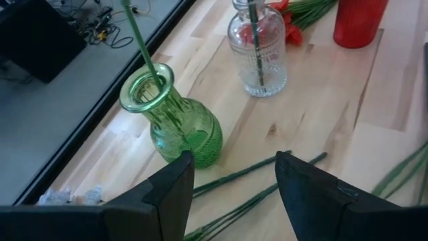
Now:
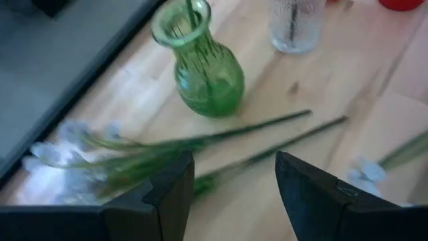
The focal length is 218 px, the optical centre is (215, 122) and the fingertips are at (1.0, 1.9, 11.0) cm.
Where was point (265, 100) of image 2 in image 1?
[246, 145]
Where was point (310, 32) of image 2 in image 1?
[278, 76]
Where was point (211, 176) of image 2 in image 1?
[200, 233]
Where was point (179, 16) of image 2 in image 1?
[146, 81]
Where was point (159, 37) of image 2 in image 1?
[127, 105]
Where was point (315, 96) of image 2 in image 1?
[293, 136]
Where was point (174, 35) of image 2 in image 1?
[145, 99]
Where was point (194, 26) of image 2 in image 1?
[161, 88]
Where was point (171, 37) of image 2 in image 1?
[140, 102]
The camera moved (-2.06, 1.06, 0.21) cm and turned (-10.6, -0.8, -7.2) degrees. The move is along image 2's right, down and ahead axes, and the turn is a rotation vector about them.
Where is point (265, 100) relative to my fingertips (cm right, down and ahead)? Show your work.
Same point in image 1: (246, 145)
Lens distortion: small
Corrected for the turn = (246, 145) rotated by (10.6, 0.8, 7.2) degrees = (248, 109)
Disparity in x = 248 − 265 = -17 px
Pixels from centre = 248 − 215 = 33 px
Depth = (focal length × move right − pixels from centre × move ahead) ÷ disparity = (218 × (-2.06) − 33 × 0.21) ÷ (-17) = (-449.08 − 6.93) ÷ (-17) = -456.01 ÷ (-17) = 26.8 cm
Right of the camera = (x − centre x) × depth ÷ focal length = (265 − 215) × 26.8 ÷ 218 = 6.1 cm
Down from the camera = (y − centre y) × depth ÷ focal length = (100 − 122) × 26.8 ÷ 218 = -2.7 cm
Offset = (right, down, depth) − fingertips = (6.1, -2.7, 26.8) − (1.0, 1.9, 11.0) = (5.1, -4.6, 15.8) cm
Would closing now pinch that exact spot? no
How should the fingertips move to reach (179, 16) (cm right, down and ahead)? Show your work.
Same point in image 1: (146, 81)
Lens distortion: small
Corrected for the turn = (146, 81) rotated by (10.6, 0.8, 7.2) degrees = (154, 29)
Disparity in x = 154 − 179 = -25 px
Pixels from centre = 154 − 215 = -61 px
Depth = (focal length × move right − pixels from centre × move ahead) ÷ disparity = (218 × (-2.06) − (-61) × 0.21) ÷ (-25) = (-449.08 − (-12.81)) ÷ (-25) = -436.27 ÷ (-25) = 17.5 cm
Right of the camera = (x − centre x) × depth ÷ focal length = (179 − 215) × 17.5 ÷ 218 = -2.9 cm
Down from the camera = (y − centre y) × depth ÷ focal length = (16 − 122) × 17.5 ÷ 218 = -8.5 cm
Offset = (right, down, depth) − fingertips = (-2.9, -8.5, 17.5) − (1.0, 1.9, 11.0) = (-3.9, -10.4, 6.5) cm
Would closing now pinch that exact spot? no
